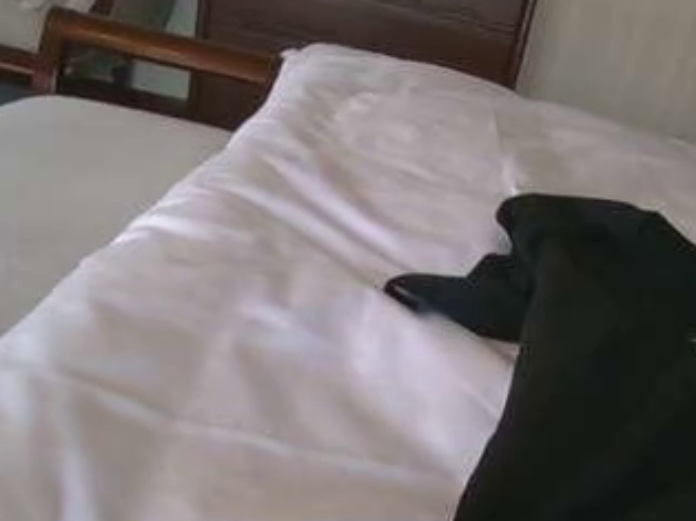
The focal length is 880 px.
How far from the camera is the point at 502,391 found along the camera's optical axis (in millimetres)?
445

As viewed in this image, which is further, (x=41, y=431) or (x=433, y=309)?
(x=433, y=309)

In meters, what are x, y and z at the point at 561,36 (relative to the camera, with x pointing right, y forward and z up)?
(0.857, 3.566, 0.887)

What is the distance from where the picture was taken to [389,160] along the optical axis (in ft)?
3.117

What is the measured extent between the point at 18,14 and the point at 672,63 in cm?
243.5

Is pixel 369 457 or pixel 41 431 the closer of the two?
pixel 41 431

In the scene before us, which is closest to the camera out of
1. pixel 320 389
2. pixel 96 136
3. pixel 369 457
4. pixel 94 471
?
pixel 94 471

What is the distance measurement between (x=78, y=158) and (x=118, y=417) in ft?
3.396

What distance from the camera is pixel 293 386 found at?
426mm

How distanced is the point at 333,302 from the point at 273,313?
0.041 meters

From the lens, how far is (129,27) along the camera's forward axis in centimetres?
178.0

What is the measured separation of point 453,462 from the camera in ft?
1.272

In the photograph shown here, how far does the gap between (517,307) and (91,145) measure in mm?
1053

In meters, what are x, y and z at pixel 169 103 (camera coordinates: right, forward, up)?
(-0.706, 3.652, 0.617)

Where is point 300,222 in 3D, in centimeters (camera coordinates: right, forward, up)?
(-3.5, 67.1, 2.7)

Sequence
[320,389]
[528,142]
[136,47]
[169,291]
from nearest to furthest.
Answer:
[320,389]
[169,291]
[528,142]
[136,47]

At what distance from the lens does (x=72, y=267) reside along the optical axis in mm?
951

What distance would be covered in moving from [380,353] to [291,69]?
115.9cm

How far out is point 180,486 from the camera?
336 millimetres

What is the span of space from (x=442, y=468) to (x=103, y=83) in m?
3.462

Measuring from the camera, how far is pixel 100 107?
1.685 metres

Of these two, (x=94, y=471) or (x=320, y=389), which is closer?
(x=94, y=471)

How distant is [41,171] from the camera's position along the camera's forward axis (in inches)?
48.76
